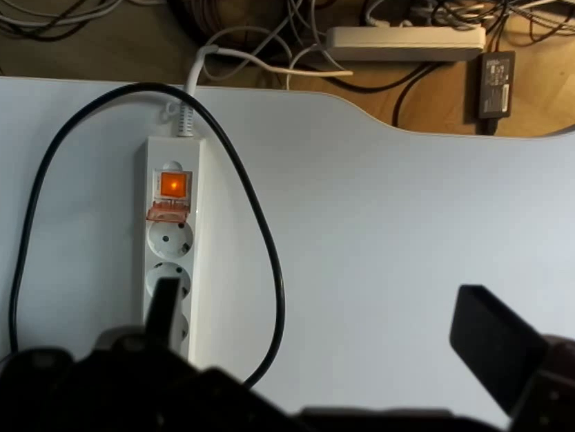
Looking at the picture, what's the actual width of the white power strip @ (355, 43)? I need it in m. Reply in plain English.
0.067 m wide.
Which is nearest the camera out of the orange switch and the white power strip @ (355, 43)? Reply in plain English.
The orange switch is closer to the camera.
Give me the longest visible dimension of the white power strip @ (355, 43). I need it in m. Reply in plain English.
Best guess, 0.316 m.
